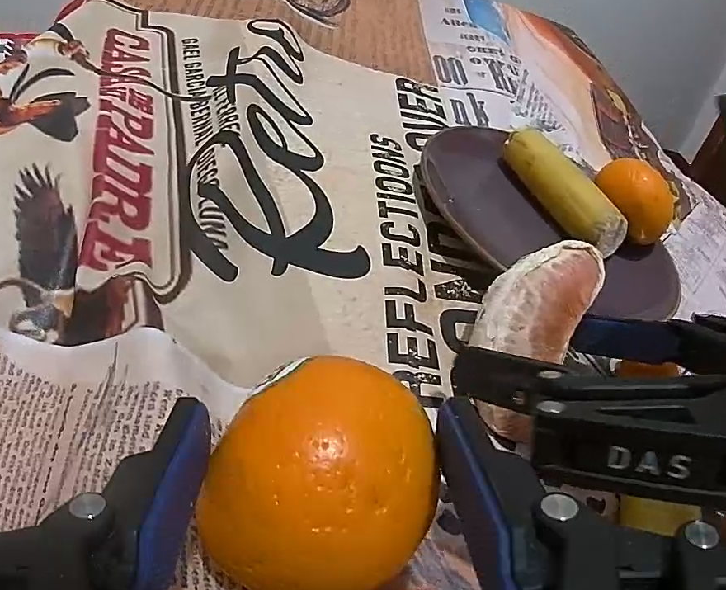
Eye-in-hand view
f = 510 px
Give the 3D distance separating the surface at (x=683, y=297) and the surface at (x=521, y=242).
Options: 14.5 centimetres | 28.6 centimetres
=> 14.5 centimetres
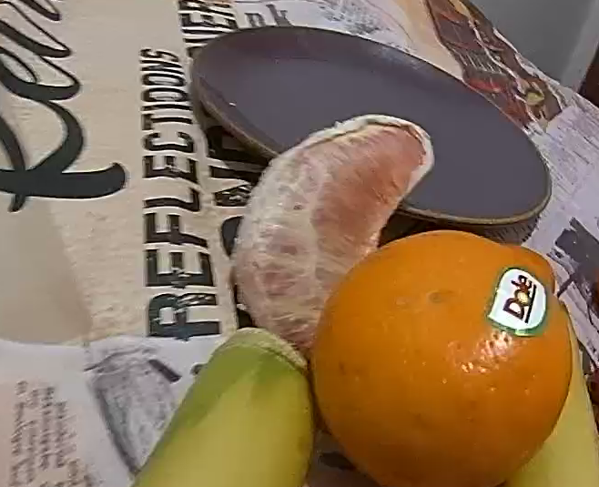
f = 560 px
Give the 3D distance separating the surface at (x=11, y=105) and the surface at (x=522, y=233).
Options: 36.2 centimetres | 25.6 centimetres
=> 25.6 centimetres
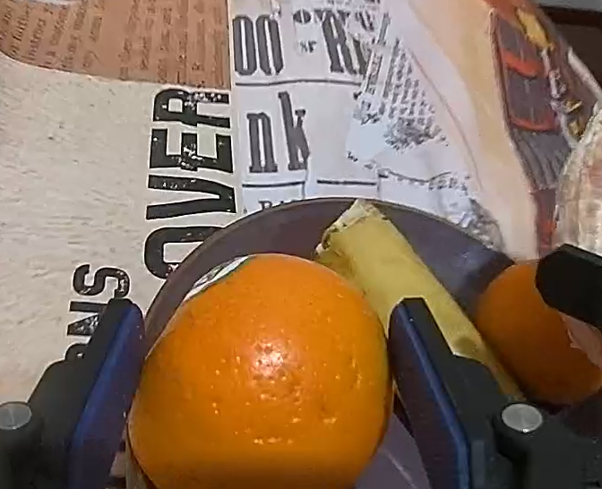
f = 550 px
Give the 3D distance separating the surface at (x=505, y=237) and the surface at (x=118, y=467).
Options: 42.4 centimetres | 20.8 centimetres
=> 20.8 centimetres
